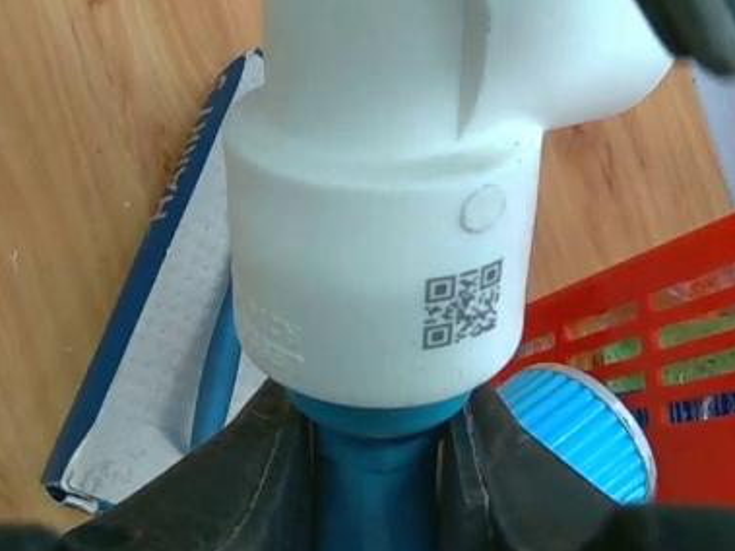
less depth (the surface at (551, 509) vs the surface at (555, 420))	surface at (551, 509)
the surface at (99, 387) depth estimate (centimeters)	28.8
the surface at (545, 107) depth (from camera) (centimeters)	9.2
